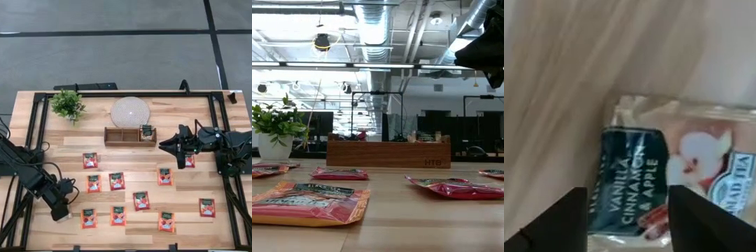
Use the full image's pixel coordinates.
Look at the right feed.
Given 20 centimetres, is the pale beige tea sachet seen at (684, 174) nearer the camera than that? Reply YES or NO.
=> YES
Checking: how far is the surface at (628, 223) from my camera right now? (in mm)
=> 141 millimetres
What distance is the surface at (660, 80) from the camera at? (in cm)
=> 13.0 centimetres
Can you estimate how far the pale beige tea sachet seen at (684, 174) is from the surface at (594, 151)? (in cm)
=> 3.9 centimetres
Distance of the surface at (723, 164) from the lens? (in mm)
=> 148 millimetres
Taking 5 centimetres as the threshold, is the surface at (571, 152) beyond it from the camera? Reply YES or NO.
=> YES
